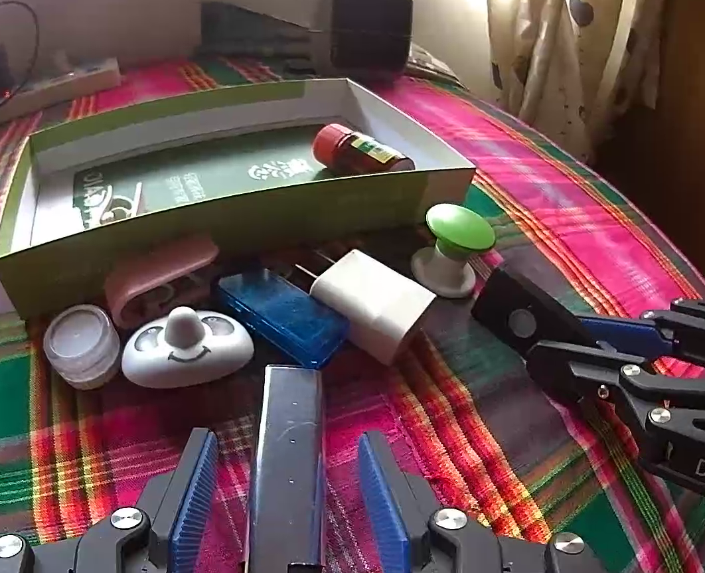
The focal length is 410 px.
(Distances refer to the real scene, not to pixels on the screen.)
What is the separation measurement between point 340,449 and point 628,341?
0.436 feet

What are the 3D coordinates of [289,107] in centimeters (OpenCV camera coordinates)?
(-4.4, -13.8, 29.1)

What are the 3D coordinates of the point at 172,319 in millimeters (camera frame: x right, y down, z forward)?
(-56, 9, 118)

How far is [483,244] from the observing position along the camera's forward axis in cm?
17.2

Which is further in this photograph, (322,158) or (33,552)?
(322,158)

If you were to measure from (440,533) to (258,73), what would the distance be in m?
0.483

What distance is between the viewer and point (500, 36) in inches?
21.22

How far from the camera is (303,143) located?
0.898 feet

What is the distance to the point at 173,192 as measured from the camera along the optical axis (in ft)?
0.693

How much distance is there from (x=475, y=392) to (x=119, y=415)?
13.2 centimetres

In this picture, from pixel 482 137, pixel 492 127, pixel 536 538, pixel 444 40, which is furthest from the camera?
pixel 444 40

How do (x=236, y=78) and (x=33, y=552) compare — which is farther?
(x=236, y=78)

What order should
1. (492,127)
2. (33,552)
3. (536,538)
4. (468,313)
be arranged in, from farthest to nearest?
(492,127)
(468,313)
(536,538)
(33,552)

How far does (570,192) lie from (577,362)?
235mm

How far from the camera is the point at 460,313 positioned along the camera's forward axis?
182mm

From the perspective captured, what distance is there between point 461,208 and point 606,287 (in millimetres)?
121

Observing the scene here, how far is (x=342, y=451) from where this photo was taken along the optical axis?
125 mm

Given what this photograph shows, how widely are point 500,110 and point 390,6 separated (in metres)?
0.189

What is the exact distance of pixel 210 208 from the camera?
0.499ft

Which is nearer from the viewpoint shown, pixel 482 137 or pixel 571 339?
pixel 571 339

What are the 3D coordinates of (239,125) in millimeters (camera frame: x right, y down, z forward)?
(-79, -121, 277)

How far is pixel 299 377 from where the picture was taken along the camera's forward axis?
130 mm

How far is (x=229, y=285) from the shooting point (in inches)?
5.88
